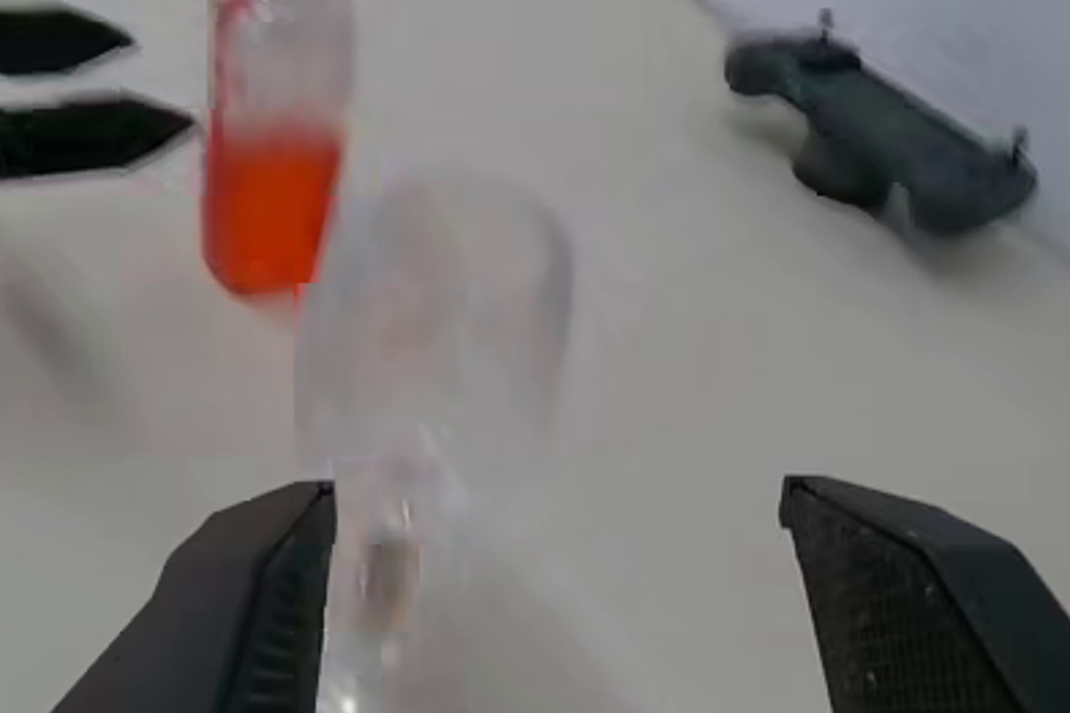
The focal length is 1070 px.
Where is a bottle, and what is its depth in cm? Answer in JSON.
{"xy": [284, 17], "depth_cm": 41.1}
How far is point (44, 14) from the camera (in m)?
0.41
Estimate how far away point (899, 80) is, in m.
0.74
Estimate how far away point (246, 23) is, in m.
0.41
